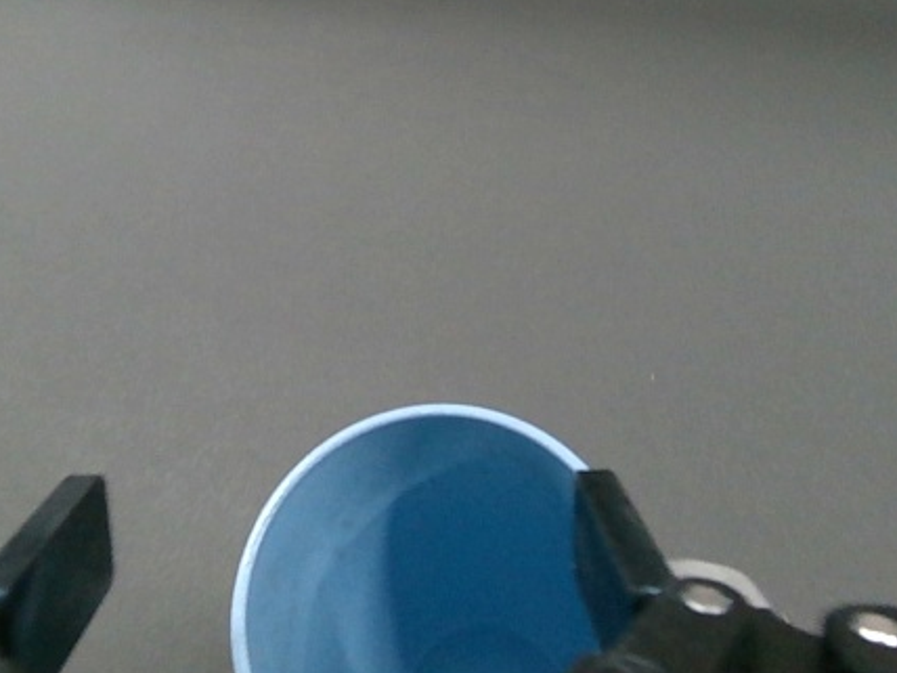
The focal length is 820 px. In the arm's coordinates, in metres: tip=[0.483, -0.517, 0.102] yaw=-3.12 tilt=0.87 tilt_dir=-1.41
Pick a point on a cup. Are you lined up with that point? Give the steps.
Cup: at (424, 569)
Where the gripper would land if lowered straight down: (411, 650)
Error right in the image ≈ 0.007 m
Error up in the image ≈ 0.013 m
Image right, in the arm's axes = (cos(yaw), sin(yaw)) = (cos(-3.12), sin(-3.12)) = (-1.000, -0.022)
Image up, in the arm's axes = (-sin(yaw), cos(yaw)) = (0.022, -1.000)
Move = error right · image right + error up · image up = 0.007 · (-1.000, -0.022) + 0.013 · (0.022, -1.000) = (-0.007, -0.013) m
New position = tip + move = (0.483, -0.517) + (-0.007, -0.013) = (0.476, -0.530) m
Length of the move = √((-0.007)² + (-0.013)²) = 0.015 m
Lined up (within 0.02 m)? 0.015 < 0.02, so yes
